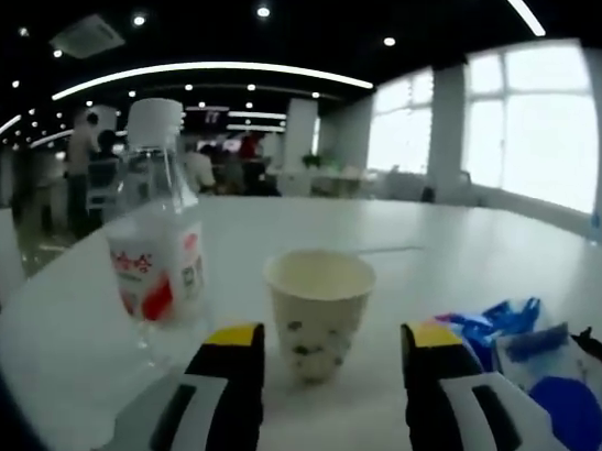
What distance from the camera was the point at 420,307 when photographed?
22.9cm

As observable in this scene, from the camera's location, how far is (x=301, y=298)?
4.55 inches

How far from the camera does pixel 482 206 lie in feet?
6.895

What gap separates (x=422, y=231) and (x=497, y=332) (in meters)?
0.455

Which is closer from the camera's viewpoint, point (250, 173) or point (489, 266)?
point (489, 266)

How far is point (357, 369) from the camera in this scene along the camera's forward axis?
15.1 centimetres

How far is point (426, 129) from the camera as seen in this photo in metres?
2.930

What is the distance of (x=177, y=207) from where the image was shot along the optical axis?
10.9 cm

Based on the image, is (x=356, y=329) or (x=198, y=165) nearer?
(x=356, y=329)

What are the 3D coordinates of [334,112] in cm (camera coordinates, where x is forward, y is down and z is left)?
(558.1, -295.9, -79.6)

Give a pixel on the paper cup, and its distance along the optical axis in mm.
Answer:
(319, 312), 118 mm

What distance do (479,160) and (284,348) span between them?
3.013 metres

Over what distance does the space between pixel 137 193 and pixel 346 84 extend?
5.656 metres

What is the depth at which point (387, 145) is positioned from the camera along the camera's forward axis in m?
3.897

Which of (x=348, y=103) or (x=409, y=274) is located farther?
(x=348, y=103)

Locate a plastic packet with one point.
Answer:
(542, 382)

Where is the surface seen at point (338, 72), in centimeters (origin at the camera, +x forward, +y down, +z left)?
(383.6, -301.9, -63.8)

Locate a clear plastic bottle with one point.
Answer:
[157, 228]

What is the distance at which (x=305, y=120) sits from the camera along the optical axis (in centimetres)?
531.9

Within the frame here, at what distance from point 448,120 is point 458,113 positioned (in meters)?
0.197
